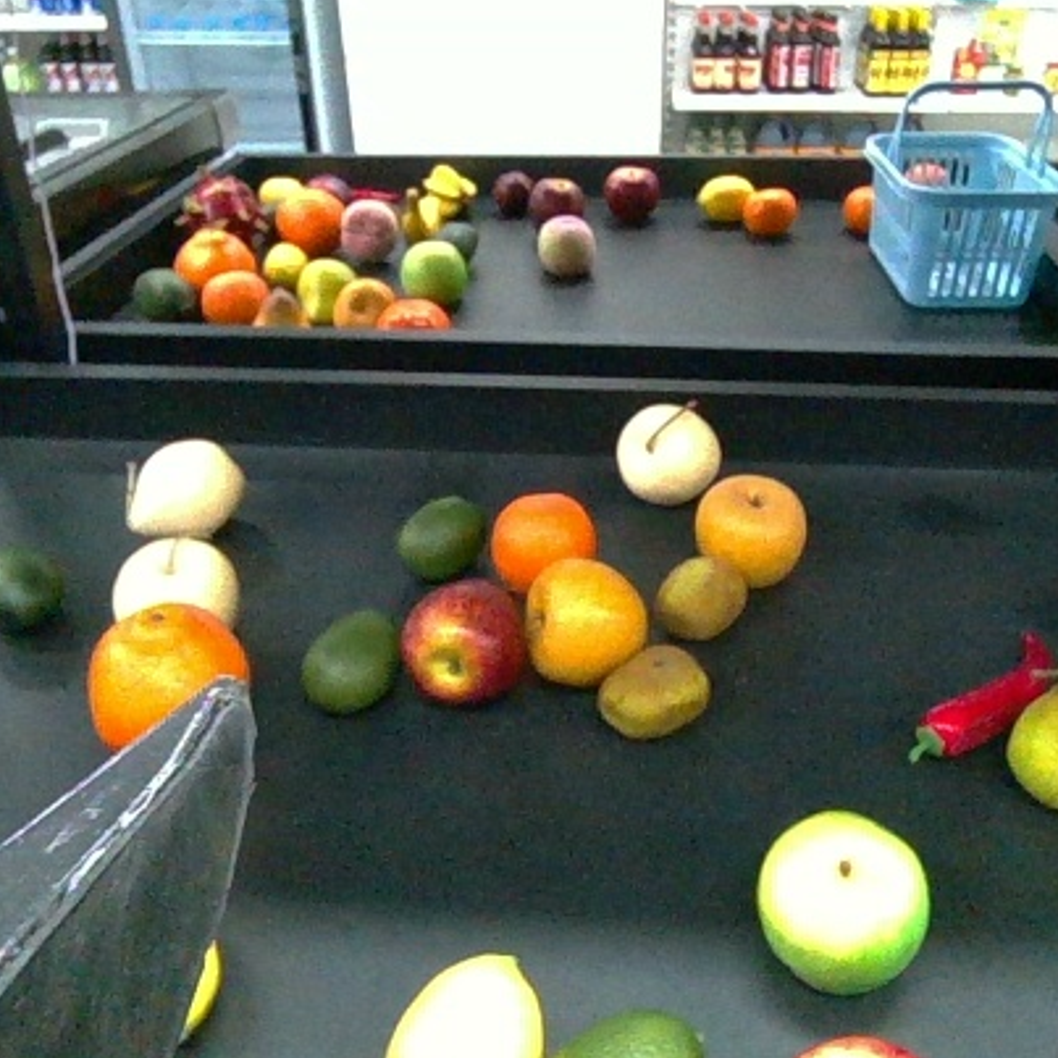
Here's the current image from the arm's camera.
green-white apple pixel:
(844, 899)
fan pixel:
no fan in view
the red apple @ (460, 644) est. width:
7.9 cm
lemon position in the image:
(465, 1027)
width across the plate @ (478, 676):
no plate in view
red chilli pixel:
(975, 704)
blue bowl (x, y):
blue bowl not found
